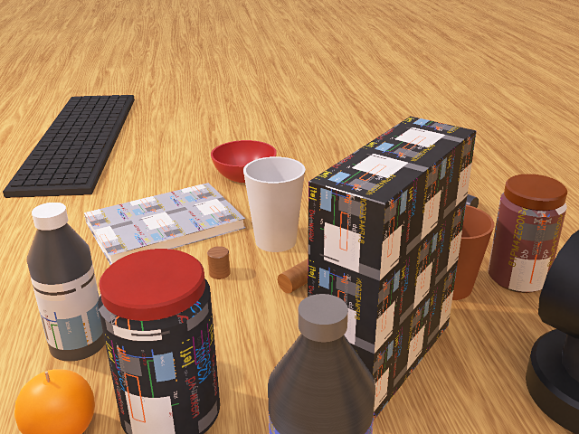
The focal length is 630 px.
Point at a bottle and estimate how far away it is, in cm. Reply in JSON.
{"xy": [64, 286], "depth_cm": 59.6}
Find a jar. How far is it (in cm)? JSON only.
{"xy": [160, 342], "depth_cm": 48.1}
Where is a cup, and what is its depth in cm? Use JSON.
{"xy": [274, 201], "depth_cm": 76.8}
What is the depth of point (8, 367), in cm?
63.2
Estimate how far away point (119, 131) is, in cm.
117.4
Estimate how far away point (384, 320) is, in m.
0.518
